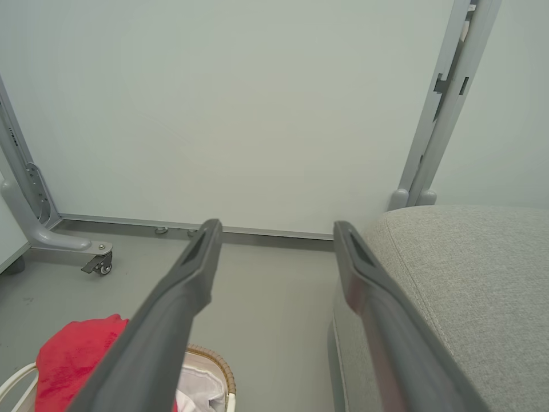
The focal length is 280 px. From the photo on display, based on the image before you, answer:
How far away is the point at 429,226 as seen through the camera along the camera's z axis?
1.247 ft

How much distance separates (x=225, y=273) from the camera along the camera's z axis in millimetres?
748

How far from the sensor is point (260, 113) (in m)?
0.62

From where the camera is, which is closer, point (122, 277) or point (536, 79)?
point (536, 79)

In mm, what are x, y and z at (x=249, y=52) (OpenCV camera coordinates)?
(-50, -311, 563)

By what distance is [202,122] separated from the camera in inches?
25.26

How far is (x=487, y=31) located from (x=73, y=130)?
3.041ft

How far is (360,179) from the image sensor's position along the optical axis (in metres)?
0.70

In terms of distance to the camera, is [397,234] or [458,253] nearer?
[458,253]

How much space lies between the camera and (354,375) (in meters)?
0.37

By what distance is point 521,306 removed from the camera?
259 mm

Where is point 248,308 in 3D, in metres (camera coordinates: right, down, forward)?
(-0.061, 0.244, 0.661)

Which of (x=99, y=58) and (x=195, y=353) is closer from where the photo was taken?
(x=195, y=353)

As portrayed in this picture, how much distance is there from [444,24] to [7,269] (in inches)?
45.61

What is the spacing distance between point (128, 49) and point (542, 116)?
0.89 m

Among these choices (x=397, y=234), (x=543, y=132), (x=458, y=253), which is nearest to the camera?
(x=458, y=253)

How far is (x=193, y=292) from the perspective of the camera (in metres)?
0.08

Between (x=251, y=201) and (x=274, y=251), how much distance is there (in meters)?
0.18

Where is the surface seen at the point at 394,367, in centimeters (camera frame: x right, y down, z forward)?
(2.6, 3.5, 6.1)

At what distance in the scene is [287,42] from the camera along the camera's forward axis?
55.0 cm

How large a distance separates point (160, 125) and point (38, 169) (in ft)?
1.28

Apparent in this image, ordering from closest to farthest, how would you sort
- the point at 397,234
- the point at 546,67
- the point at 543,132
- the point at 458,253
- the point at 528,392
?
the point at 528,392
the point at 458,253
the point at 397,234
the point at 546,67
the point at 543,132

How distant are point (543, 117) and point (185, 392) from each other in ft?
2.89
